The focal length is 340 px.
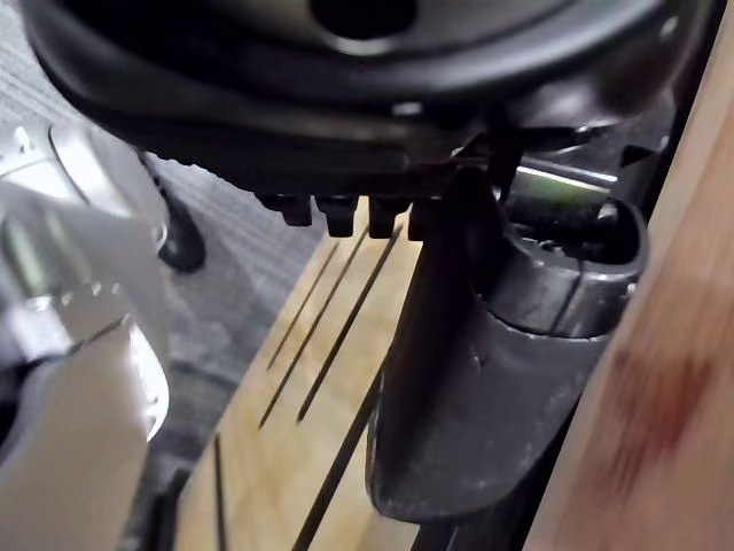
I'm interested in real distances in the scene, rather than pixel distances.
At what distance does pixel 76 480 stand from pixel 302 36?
157 millimetres

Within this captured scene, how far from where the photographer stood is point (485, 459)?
65mm

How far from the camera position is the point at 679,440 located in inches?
3.18

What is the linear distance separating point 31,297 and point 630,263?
192mm

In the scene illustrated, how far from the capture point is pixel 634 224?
0.05m

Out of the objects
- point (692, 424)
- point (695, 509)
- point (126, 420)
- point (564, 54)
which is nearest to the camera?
point (564, 54)

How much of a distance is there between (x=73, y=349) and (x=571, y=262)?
16.5 centimetres

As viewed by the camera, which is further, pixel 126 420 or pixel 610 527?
pixel 126 420

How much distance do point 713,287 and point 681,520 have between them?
79mm

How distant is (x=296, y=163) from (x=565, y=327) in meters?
0.05

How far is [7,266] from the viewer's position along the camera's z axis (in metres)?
0.14

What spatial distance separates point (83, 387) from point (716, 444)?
20.4cm

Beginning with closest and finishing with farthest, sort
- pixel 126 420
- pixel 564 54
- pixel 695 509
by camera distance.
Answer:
pixel 564 54
pixel 695 509
pixel 126 420

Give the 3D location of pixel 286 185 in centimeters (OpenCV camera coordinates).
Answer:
(-2.0, -2.3, 7.2)

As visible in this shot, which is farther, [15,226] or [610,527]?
[15,226]

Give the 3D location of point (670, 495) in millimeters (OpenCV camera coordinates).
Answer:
(58, 40, 68)

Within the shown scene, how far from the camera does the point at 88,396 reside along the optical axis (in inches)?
4.94

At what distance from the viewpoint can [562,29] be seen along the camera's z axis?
0.04 meters

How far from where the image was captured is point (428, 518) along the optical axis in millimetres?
78

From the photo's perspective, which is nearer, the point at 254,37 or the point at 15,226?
the point at 254,37

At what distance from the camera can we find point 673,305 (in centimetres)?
11.6

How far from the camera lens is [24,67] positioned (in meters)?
0.47

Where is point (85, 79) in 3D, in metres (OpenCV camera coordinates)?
(-0.040, -0.029, 0.046)
